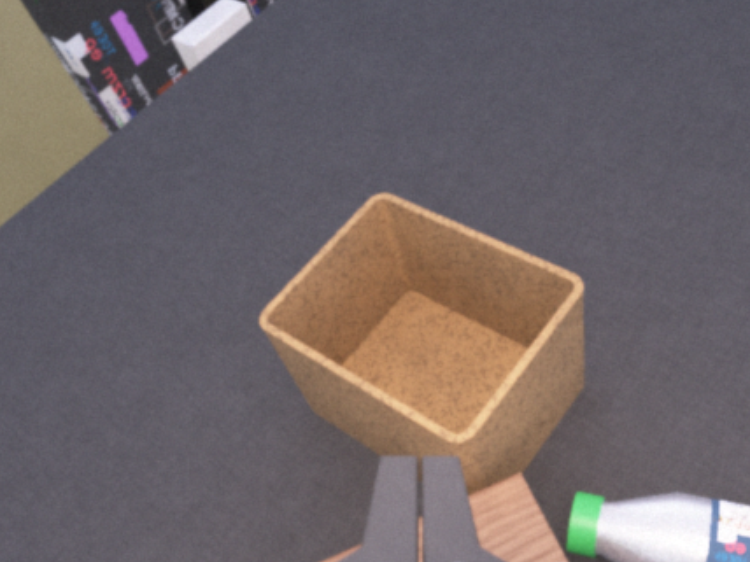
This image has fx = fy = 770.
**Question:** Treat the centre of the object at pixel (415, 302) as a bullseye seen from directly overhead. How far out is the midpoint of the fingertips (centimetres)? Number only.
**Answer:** 18.5

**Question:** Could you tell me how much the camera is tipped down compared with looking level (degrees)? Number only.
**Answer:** 49

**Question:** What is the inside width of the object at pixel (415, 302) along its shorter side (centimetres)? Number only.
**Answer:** 10.1

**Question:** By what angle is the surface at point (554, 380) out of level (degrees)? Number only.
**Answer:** 90

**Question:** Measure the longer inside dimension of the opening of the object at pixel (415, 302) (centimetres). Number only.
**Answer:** 13.1

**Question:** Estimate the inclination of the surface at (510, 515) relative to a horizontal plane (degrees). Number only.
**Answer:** 0

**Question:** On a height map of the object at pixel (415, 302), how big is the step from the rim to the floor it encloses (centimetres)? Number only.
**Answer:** 8.8

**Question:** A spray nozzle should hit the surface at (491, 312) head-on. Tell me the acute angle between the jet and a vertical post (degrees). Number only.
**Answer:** 90

